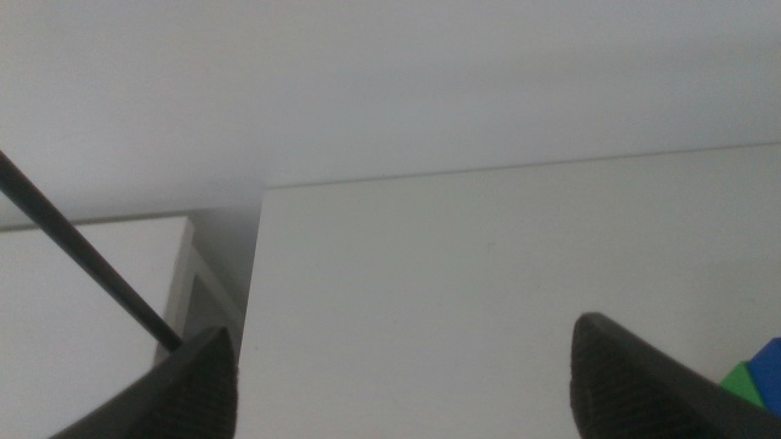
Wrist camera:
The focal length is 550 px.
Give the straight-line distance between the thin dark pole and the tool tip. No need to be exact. Roughly 15 in.
